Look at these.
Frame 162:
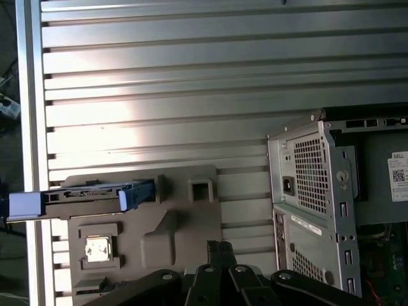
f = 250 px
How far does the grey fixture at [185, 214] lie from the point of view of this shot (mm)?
364 mm.
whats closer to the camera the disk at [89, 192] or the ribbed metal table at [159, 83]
The disk.
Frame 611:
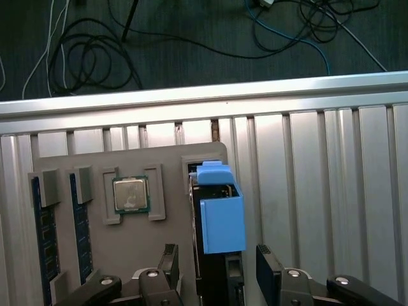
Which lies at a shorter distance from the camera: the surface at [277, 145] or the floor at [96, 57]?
The surface at [277, 145].
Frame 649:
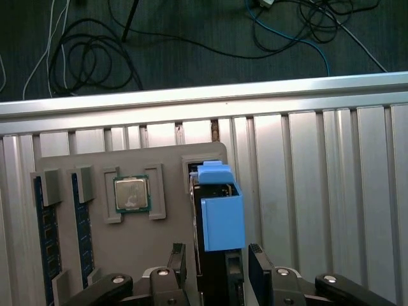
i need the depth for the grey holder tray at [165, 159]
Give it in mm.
272 mm.
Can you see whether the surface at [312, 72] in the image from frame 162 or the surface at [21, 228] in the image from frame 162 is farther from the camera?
The surface at [21, 228] in the image from frame 162.
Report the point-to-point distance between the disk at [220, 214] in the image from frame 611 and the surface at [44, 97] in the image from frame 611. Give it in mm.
1257 mm.
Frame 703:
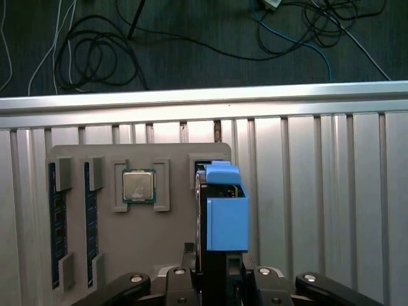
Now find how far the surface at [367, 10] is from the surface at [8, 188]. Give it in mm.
1478 mm.
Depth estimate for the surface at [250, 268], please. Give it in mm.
115 mm.
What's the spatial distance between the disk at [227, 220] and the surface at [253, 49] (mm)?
1172 mm.
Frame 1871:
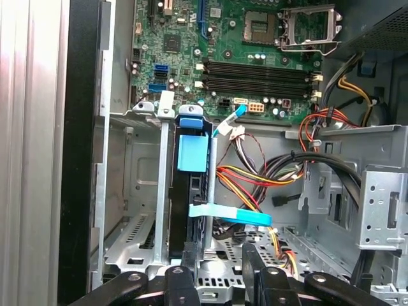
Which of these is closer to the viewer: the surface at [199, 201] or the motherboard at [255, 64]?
The surface at [199, 201].
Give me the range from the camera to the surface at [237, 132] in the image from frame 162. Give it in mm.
376 mm.
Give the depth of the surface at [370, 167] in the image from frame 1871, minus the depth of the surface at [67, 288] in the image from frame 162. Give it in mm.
-131 mm.
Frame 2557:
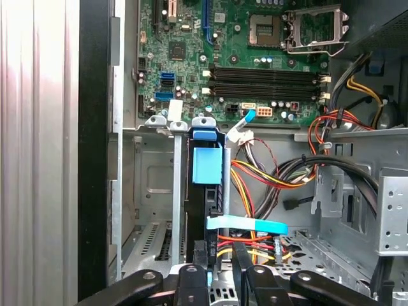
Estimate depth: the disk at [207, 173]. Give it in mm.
183 mm.
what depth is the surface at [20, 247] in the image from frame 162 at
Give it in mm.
1173 mm.
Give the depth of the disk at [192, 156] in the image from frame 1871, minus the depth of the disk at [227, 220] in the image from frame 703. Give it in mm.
70 mm.
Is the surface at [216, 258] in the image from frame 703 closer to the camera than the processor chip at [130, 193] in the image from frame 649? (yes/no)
Yes.
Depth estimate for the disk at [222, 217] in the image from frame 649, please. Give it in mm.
123 mm.
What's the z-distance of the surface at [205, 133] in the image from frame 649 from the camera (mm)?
283 mm.
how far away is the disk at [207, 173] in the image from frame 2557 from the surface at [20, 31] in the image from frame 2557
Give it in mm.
324 mm.
